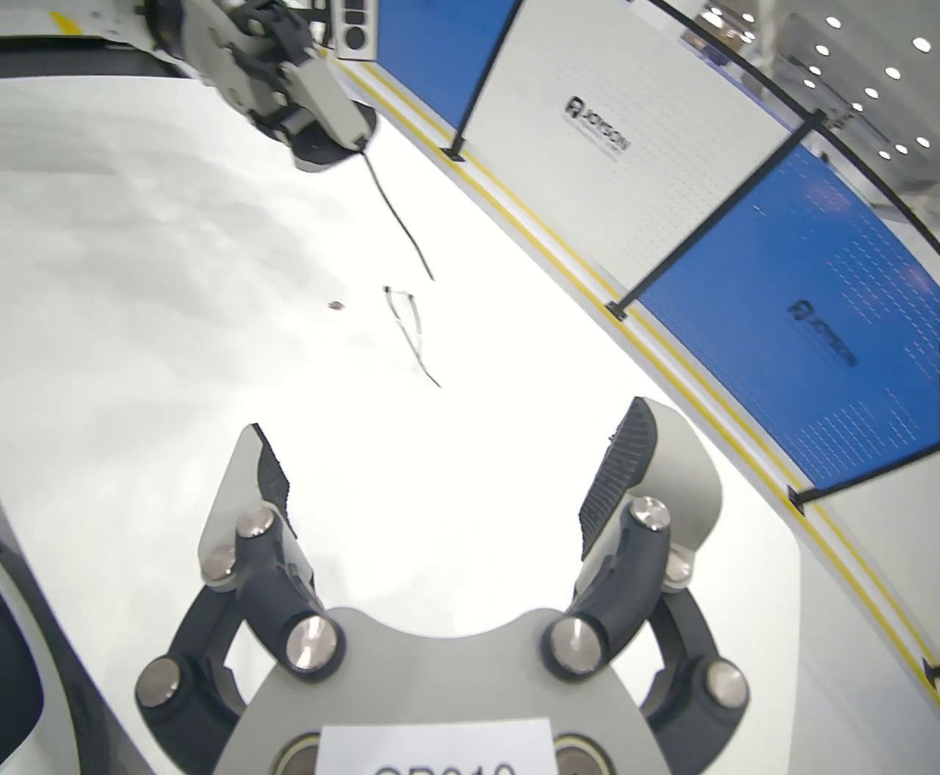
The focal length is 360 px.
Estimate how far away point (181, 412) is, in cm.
21.6
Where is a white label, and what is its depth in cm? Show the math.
Position in the image: (437, 746)
Edge pixels: (319, 746), (553, 746)
Size in the image = 553 - 319 = 234 px
Real size ≈ 3.2 cm
Depth = focal length × real size / size in the image = 360 × 3.2 / 234 = 4.9 cm
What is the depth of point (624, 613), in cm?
6.1
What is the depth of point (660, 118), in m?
1.410
